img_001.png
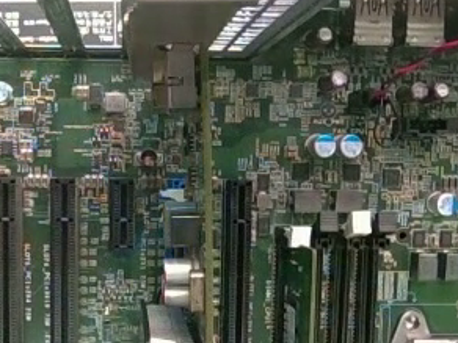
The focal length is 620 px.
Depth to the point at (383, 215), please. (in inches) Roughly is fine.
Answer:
9 inches.
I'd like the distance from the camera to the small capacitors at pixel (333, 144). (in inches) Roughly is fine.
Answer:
9 inches.
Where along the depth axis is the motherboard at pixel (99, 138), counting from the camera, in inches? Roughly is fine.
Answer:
9 inches.
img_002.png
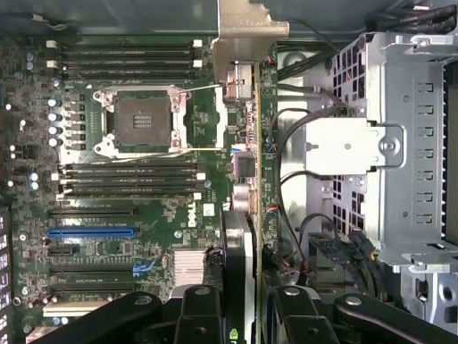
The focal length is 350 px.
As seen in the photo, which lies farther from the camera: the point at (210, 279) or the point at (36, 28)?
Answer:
The point at (36, 28).
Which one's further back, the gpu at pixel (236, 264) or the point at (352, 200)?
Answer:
The point at (352, 200).
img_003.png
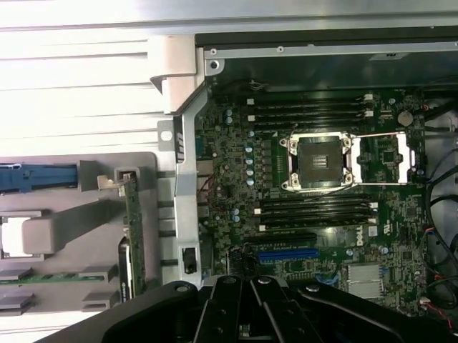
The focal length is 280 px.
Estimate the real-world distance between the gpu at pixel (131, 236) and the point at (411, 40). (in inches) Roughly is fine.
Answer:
12 inches.
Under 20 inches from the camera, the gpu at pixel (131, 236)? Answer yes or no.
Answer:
Yes.
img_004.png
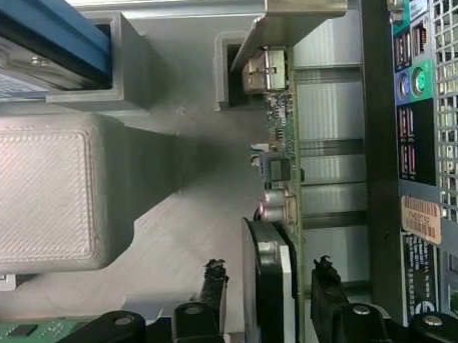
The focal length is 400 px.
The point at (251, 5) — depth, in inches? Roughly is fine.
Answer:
8 inches.
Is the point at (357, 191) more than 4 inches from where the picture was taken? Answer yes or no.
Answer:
Yes.
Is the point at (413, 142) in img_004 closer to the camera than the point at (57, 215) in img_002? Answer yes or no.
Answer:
Yes.
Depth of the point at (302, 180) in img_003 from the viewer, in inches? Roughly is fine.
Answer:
14 inches.
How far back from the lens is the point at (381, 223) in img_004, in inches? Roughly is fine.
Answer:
8 inches.
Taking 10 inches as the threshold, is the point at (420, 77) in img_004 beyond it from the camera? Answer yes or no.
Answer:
No.
